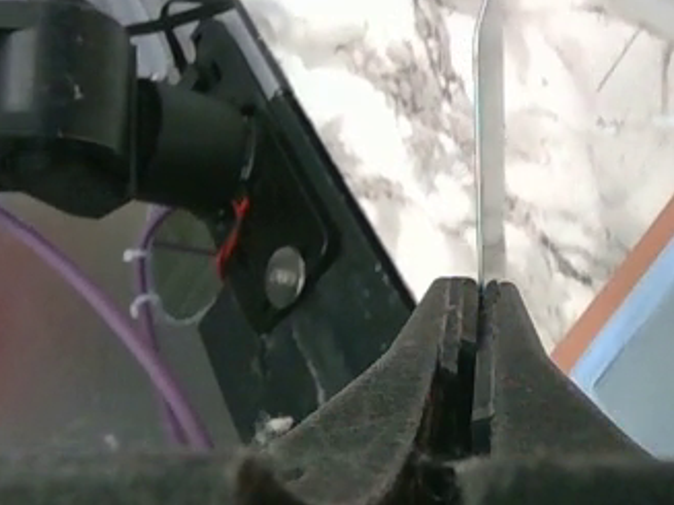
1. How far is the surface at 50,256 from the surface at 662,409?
45.9 centimeters
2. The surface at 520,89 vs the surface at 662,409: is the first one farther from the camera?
Yes
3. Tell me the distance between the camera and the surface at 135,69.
43.5 centimeters
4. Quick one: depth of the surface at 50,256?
64.0 centimeters
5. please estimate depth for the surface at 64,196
43.5 centimeters
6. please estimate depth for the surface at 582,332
32.1 centimeters
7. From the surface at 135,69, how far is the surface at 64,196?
6.6 centimeters
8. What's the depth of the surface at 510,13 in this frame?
37.0 centimeters
